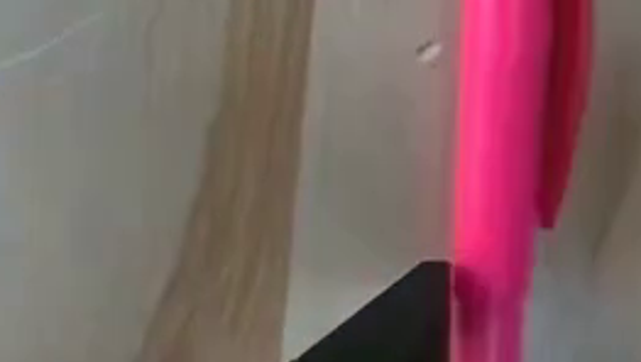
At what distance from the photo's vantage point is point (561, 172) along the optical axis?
105 millimetres

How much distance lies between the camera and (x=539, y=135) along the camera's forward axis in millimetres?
102

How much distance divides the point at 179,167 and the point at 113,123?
0.033 feet

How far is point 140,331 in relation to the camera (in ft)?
0.397

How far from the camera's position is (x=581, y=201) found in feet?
0.359

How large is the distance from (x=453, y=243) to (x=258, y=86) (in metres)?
0.035

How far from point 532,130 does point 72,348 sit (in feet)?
0.236

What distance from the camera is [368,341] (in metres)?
0.081

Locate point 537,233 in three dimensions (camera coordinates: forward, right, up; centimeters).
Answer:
(11.1, 3.1, -0.8)

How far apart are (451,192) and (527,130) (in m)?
0.016

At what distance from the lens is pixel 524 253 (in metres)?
0.106

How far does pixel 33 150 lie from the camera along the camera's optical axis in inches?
4.54

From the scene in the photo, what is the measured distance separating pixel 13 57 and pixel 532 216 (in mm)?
71

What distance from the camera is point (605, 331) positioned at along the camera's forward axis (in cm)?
11.4

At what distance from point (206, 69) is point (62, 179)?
25mm

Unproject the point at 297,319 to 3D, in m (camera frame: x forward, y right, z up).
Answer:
(0.118, -0.003, -0.020)

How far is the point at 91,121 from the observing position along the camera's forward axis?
4.47 inches

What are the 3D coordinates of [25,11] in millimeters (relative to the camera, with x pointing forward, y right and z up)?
(110, -36, 22)
